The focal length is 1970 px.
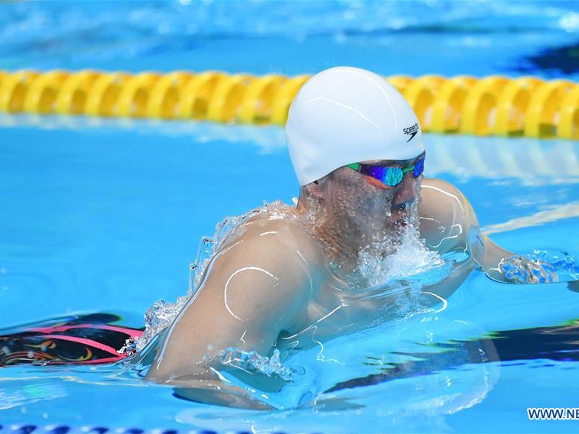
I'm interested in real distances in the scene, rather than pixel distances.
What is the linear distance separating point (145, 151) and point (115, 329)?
4814 millimetres

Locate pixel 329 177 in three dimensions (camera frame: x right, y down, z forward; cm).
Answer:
(10, -10, 514)

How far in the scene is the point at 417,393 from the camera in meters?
4.66

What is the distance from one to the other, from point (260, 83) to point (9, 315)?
579cm

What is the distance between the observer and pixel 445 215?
591 centimetres

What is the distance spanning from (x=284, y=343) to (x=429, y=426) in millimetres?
862

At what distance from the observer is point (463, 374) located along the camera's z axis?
4.85 meters

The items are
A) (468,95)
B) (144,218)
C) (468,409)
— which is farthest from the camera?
(468,95)

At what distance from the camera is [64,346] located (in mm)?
6208

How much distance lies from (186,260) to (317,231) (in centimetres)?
287

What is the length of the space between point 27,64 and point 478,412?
1280 cm

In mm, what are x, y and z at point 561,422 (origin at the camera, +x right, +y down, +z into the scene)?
(593, 449, 4281)

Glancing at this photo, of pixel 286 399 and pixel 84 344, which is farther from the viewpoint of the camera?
pixel 84 344

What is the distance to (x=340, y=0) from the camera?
19341 mm

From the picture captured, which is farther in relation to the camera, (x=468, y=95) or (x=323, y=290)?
(x=468, y=95)

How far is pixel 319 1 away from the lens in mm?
19483

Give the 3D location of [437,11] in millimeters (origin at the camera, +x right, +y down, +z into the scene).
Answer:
(1385, -1935, 18459)

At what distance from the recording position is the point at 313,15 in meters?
18.8

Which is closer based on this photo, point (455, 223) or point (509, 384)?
point (509, 384)

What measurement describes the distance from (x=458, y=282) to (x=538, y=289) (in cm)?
24

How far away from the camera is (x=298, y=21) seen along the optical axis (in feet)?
60.8

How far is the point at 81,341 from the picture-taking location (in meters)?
6.29

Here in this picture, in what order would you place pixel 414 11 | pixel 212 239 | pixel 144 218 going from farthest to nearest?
pixel 414 11 → pixel 144 218 → pixel 212 239
